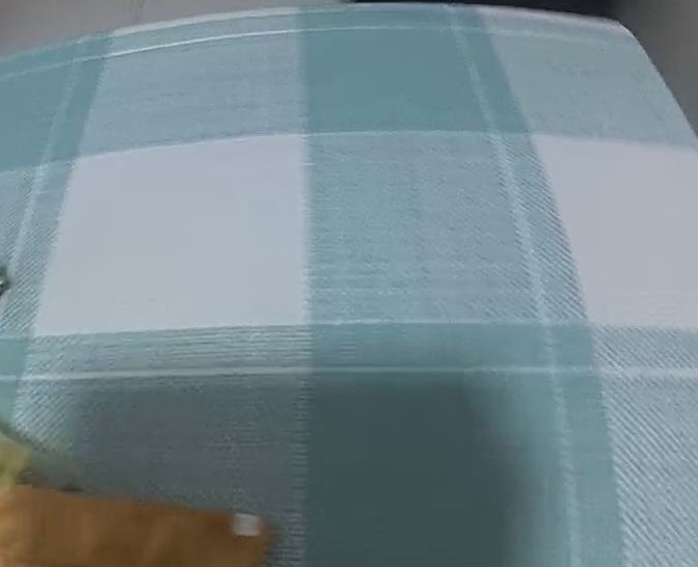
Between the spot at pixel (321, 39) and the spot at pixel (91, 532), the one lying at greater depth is the spot at pixel (321, 39).
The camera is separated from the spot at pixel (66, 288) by 16.2 cm.
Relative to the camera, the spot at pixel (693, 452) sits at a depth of 13.3 cm.
